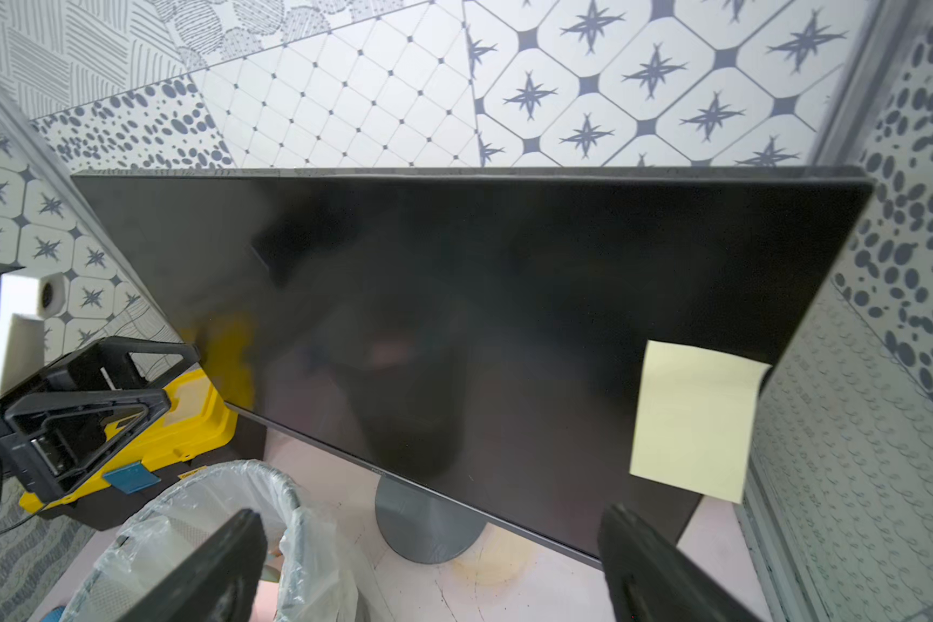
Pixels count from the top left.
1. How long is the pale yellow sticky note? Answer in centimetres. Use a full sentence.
Judging from the image, the pale yellow sticky note is about 7.4 centimetres long.
